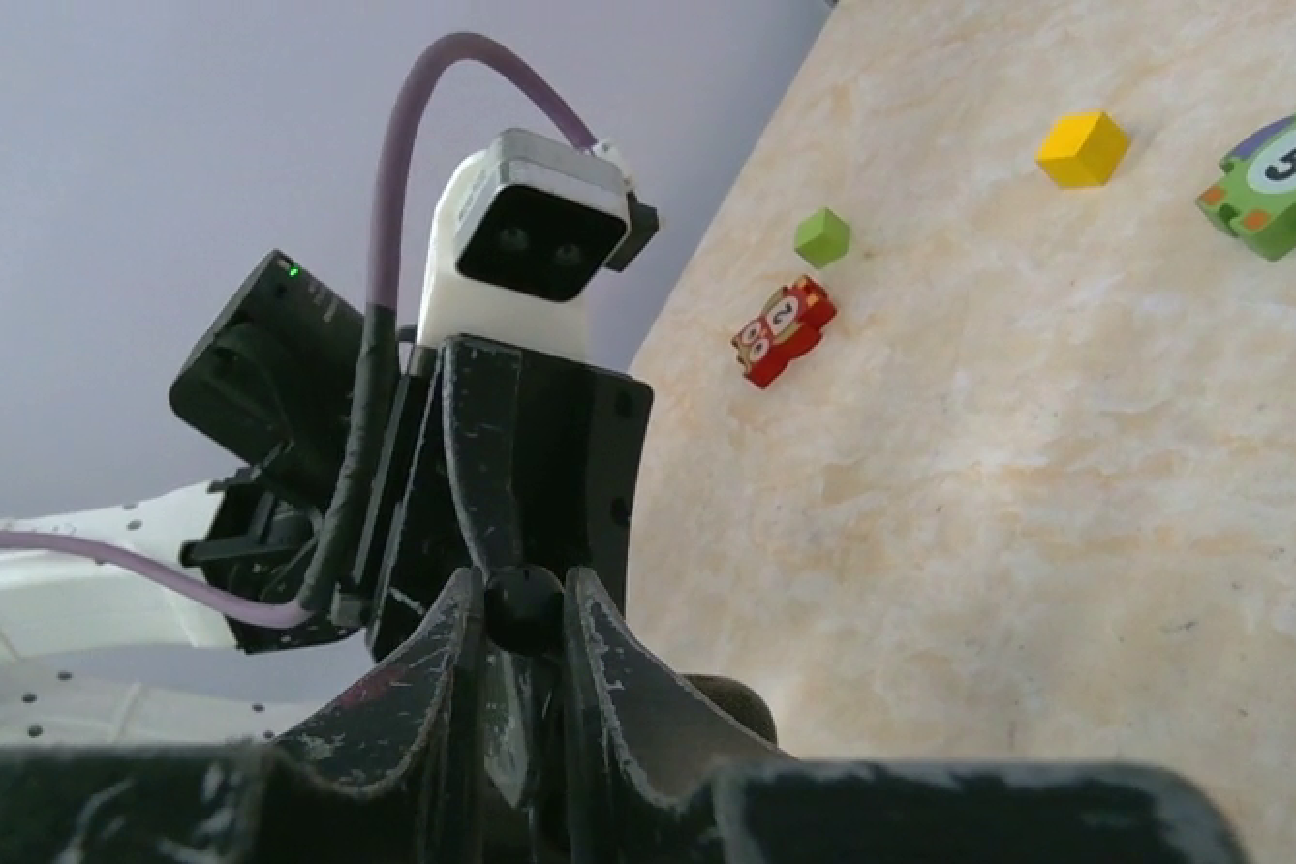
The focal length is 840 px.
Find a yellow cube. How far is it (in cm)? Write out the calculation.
Location: (1087, 144)
Edges: (1056, 123), (1109, 176)
Span in the image = √((1109 - 1056)² + (176 - 123)²) = 75 px
True span ≈ 3.7 cm
Distance = focal length × true span / span in the image = 840 × 3.7 / 75 = 41.4 cm
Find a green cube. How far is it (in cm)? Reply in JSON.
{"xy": [824, 231], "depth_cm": 55.6}
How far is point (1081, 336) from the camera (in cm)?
37.7
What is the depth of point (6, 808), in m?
0.032
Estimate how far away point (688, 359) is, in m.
0.675
